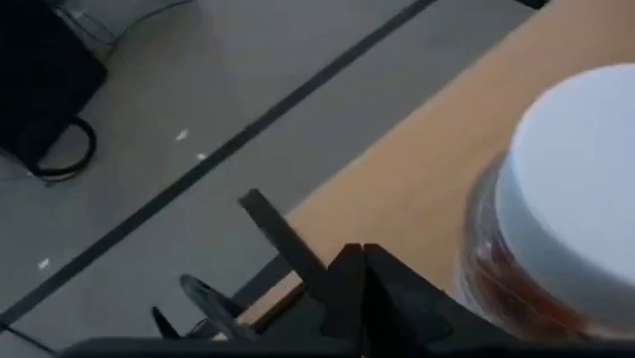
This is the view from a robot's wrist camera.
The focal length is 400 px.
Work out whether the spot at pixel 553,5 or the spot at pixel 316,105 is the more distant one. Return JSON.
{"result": "spot at pixel 316,105"}
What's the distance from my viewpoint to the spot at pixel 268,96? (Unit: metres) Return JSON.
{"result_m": 1.69}
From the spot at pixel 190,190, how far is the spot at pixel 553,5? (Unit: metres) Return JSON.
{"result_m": 1.43}
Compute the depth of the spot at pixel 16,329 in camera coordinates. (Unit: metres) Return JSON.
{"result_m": 1.38}
